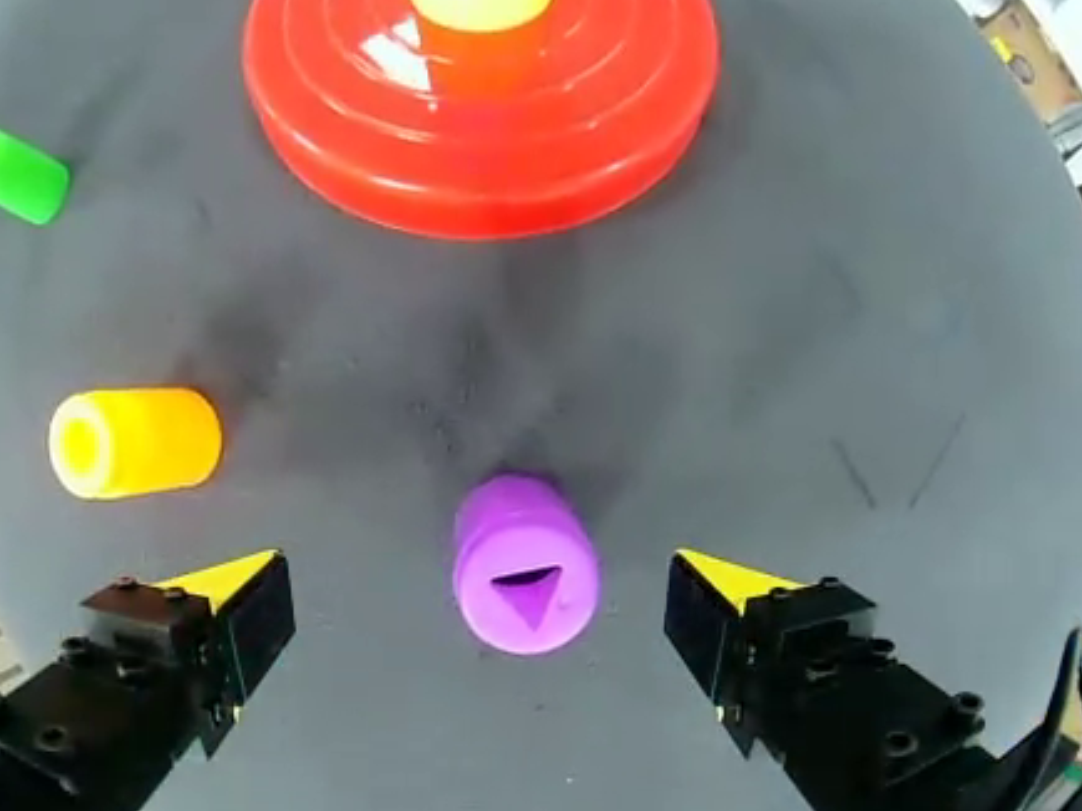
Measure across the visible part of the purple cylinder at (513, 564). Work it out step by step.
True size ≈ 2.8 cm
Endpoints: (456, 564), (595, 564)
Apparent size = 595 − 456 = 139 px
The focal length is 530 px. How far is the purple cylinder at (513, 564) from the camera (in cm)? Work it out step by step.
Distance from the camera = focal length × true size ÷ apparent size = 530 × 2.8 ÷ 139 = 10.7 cm
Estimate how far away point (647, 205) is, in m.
0.16
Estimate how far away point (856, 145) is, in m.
0.16
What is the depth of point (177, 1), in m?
0.16
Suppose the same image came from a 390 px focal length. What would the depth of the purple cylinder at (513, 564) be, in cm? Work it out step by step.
Distance from the camera = focal length × true size ÷ apparent size = 390 × 2.8 ÷ 139 = 7.9 cm
